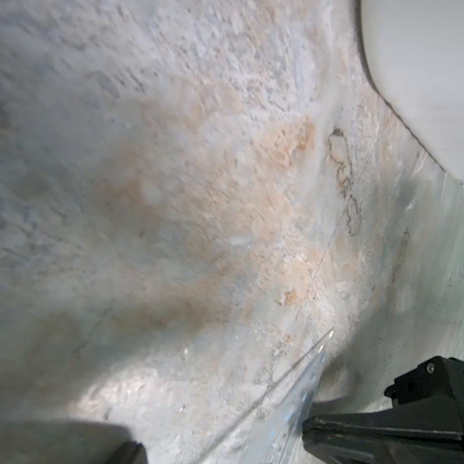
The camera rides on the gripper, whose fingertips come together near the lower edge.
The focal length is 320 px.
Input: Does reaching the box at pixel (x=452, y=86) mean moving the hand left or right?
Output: right
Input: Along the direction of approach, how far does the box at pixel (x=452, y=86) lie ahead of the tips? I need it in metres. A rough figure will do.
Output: 0.09 m
